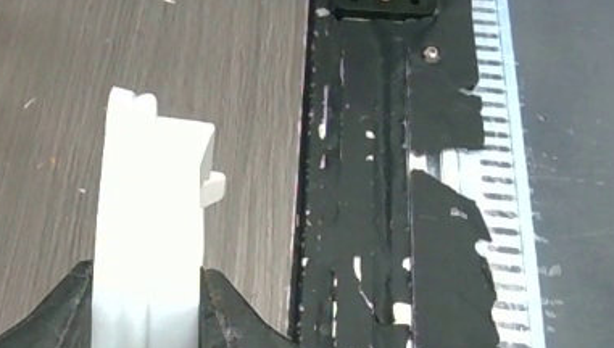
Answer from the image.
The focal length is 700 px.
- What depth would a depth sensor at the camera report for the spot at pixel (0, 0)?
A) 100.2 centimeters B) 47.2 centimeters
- B
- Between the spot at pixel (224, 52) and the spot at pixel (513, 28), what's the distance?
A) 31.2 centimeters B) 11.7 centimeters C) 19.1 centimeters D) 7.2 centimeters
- C
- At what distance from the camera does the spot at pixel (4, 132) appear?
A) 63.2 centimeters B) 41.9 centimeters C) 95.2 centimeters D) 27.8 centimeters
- B
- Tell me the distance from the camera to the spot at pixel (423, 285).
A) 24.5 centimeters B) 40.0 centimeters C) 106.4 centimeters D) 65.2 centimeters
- B
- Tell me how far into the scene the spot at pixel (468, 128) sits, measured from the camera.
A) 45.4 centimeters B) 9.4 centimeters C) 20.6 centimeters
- A
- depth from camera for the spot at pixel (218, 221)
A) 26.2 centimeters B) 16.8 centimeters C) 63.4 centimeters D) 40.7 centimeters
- D
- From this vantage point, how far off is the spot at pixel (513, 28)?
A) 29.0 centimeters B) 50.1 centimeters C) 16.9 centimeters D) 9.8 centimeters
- B
